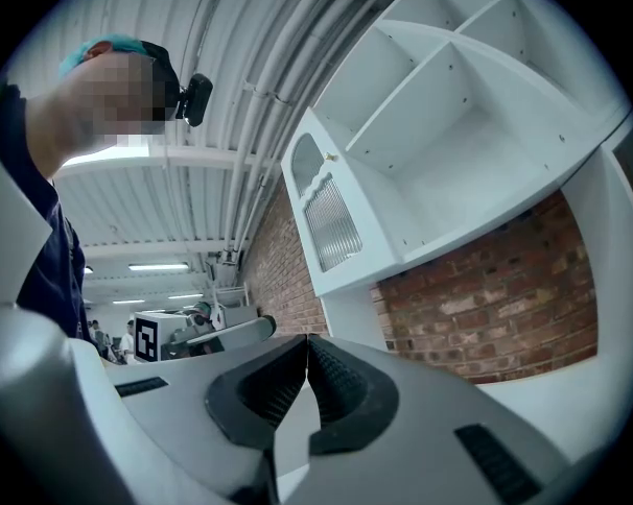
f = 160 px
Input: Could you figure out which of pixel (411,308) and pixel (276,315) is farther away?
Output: Pixel (276,315)
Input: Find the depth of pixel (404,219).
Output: 39.4 cm
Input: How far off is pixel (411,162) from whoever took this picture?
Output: 45.5 cm
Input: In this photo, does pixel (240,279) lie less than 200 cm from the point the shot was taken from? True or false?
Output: False
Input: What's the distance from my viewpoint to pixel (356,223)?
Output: 35.1 cm
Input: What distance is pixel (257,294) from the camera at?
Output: 241.9 cm
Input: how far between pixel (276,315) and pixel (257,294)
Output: 82.2 cm
